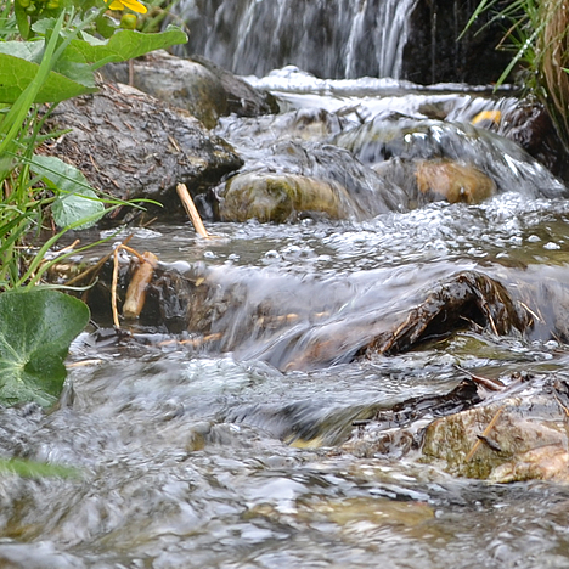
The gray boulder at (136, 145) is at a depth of 157 cm.
